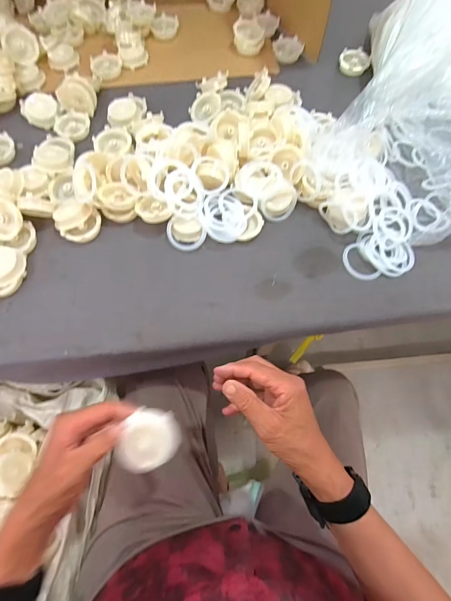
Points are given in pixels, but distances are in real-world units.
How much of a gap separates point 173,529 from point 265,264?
0.386 m

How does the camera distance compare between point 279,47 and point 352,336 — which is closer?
point 279,47

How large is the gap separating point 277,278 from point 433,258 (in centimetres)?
23.8

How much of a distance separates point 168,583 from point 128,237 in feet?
1.390

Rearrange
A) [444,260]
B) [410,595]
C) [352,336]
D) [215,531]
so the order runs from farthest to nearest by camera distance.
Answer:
[352,336]
[444,260]
[215,531]
[410,595]

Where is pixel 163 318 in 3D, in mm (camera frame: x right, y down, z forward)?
(-83, 25, 439)

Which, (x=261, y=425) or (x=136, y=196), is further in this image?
(x=136, y=196)

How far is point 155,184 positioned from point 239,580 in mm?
459

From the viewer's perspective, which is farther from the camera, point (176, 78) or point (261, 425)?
point (176, 78)

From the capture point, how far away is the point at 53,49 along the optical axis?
61.1 centimetres

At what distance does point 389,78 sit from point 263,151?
0.683 ft

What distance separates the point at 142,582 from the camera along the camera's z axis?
0.355 m

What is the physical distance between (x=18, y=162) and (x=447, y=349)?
139.1 cm

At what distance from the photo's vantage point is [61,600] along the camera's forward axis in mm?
422

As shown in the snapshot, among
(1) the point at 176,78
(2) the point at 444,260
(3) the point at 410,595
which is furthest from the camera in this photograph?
(1) the point at 176,78

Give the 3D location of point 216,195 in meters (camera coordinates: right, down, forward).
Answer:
(-0.014, -0.154, 0.481)

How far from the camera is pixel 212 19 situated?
66.5 cm

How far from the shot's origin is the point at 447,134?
22.07 inches

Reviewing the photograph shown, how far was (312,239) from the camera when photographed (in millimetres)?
489

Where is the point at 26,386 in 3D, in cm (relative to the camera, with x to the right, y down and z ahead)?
(-31.4, 13.7, 51.5)

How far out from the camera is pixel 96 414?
0.328m

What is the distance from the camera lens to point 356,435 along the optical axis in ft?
1.793

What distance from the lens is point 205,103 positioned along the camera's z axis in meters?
0.569
